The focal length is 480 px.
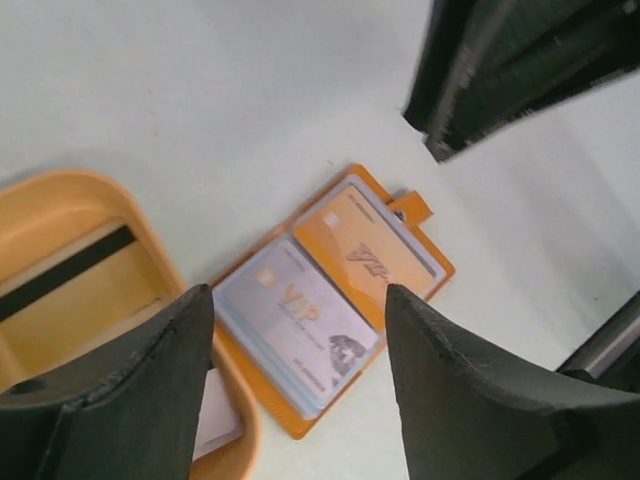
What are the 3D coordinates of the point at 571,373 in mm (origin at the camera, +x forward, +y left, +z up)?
(342, -179, -95)

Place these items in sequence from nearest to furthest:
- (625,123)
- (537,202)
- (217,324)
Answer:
(217,324) → (537,202) → (625,123)

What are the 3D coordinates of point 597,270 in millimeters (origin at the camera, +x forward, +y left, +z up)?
(374, -216, -24)

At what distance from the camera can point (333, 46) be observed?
1.215 ft

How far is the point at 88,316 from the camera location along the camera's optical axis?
0.864 feet

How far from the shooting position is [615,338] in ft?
1.179

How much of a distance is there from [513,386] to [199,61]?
1.066 feet

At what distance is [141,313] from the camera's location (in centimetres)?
27.1

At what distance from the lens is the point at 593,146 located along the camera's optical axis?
1.351 feet

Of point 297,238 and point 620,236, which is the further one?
point 620,236

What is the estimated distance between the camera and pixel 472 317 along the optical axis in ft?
1.096

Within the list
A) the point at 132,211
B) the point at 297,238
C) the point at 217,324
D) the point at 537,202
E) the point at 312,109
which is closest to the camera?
the point at 132,211

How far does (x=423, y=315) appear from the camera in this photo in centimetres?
11.4

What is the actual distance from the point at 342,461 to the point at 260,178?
0.187 meters

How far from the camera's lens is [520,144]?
391mm

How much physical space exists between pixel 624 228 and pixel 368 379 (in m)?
0.256

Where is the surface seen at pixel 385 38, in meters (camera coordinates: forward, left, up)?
(0.387, -0.053, 0.164)

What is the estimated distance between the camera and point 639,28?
15.7 centimetres

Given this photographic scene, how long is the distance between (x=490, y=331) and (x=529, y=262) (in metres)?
0.066

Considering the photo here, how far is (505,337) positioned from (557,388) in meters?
0.286

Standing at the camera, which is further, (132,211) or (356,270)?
(356,270)

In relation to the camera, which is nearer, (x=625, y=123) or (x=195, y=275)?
(x=195, y=275)

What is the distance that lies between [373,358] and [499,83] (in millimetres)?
187
